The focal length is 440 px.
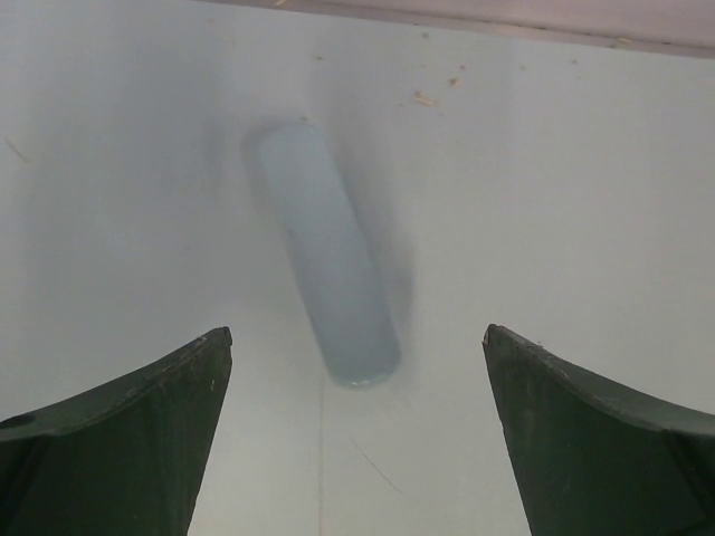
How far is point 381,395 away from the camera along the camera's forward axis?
20.2 cm

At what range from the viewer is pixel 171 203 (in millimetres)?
193

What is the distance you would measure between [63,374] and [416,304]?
6.32 inches

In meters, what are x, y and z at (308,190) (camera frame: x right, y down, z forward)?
(-0.024, -0.037, 0.197)

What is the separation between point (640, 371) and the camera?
8.28 inches

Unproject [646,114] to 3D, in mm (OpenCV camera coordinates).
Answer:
(137, -76, 208)

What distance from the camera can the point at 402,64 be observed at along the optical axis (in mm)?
199

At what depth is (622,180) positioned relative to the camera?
0.682 ft

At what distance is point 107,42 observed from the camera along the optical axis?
0.190 metres

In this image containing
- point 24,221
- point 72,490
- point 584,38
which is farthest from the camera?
point 584,38

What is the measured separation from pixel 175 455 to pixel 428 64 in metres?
0.186

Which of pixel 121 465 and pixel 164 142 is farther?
pixel 164 142

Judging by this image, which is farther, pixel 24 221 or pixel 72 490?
pixel 24 221

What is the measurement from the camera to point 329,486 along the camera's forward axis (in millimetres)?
200

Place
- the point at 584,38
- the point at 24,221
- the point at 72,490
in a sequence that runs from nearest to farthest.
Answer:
the point at 72,490 → the point at 24,221 → the point at 584,38

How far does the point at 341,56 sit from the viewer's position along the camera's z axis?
19.7cm

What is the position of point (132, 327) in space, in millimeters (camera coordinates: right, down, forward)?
(-102, 25, 193)

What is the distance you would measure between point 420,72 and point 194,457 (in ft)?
0.590

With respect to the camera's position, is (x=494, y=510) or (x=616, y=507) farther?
(x=494, y=510)

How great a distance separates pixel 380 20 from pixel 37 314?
204 mm

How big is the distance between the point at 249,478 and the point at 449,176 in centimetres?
16.6

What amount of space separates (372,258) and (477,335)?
6.1 cm

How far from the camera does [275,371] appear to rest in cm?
19.8
